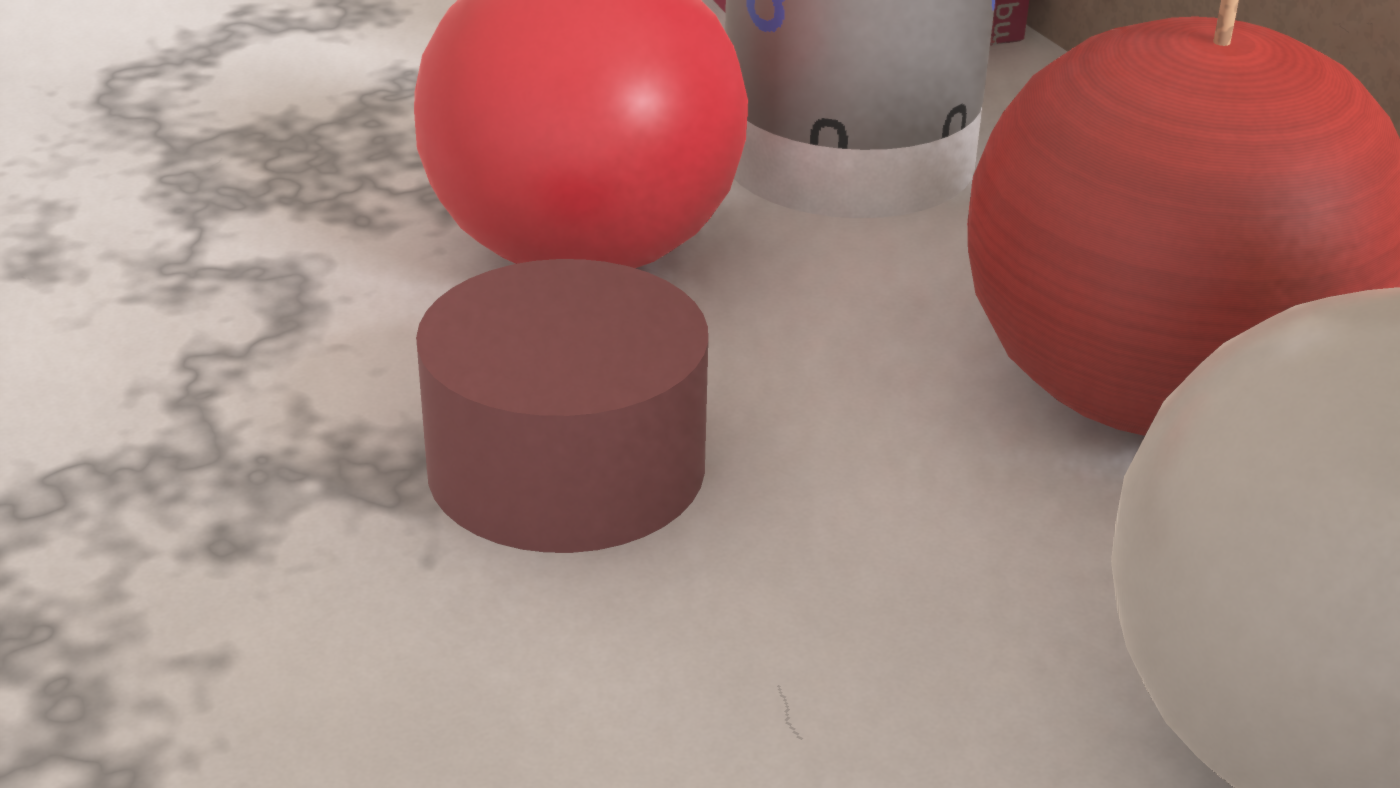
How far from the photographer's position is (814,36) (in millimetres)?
339

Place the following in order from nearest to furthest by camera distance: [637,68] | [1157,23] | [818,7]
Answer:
[1157,23] < [637,68] < [818,7]

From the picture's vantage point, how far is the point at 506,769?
0.771 ft

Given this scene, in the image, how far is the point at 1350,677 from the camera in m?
0.192

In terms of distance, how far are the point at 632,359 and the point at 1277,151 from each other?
97 millimetres

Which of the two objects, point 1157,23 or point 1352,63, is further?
point 1352,63

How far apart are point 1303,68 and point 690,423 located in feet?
0.345

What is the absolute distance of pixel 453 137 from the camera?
1.017ft

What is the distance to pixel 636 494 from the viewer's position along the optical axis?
0.269 m

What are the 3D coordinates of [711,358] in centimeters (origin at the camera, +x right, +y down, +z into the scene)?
(0.2, -0.6, 31.6)

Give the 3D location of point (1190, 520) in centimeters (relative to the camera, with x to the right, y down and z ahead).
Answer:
(5.5, 1.4, 20.5)

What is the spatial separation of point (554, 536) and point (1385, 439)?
0.123 metres

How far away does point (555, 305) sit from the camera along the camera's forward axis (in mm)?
282

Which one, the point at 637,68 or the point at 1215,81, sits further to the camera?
the point at 637,68

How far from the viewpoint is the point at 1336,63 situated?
0.280 meters

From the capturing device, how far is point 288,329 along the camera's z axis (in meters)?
0.321

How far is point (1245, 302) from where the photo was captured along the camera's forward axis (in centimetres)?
26.0

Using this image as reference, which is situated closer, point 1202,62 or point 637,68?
point 1202,62

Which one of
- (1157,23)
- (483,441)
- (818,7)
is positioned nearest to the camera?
(483,441)

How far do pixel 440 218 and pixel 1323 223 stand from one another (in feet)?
0.556

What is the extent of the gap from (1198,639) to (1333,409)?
1.16 inches

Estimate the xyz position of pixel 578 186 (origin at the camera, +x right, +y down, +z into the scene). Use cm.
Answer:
(-2.0, -3.5, 30.6)

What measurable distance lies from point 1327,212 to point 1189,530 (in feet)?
0.252
